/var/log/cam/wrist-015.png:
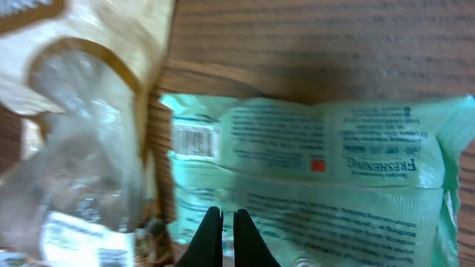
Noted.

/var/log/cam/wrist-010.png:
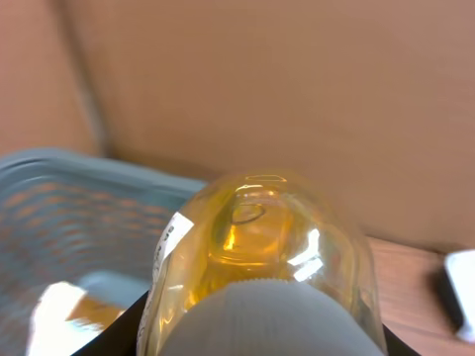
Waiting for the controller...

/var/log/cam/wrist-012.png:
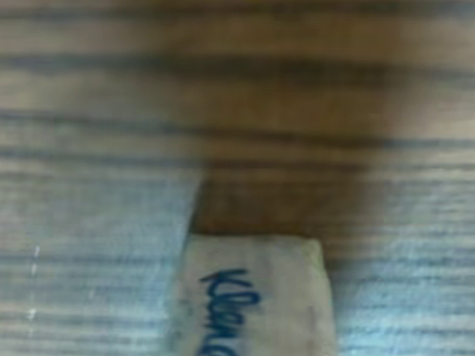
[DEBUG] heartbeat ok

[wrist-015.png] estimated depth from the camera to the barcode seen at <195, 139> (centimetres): 13.3
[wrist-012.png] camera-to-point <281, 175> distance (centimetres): 8.7
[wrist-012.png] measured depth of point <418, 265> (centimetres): 9.2
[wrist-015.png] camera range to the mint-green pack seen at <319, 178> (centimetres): 11.2
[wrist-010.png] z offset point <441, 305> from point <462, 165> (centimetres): 8.4
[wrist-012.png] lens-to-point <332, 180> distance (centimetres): 8.6
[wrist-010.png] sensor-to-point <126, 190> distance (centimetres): 38.9
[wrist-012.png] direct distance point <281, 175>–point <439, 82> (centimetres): 2.7
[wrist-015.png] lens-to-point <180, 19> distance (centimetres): 12.8
